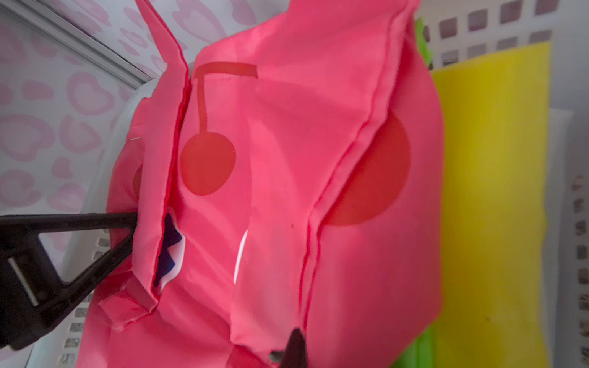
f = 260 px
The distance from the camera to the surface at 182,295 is 159 mm.
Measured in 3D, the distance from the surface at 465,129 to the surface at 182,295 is 168 mm.
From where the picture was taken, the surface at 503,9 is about 95 mm away.
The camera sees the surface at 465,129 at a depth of 86 mm.
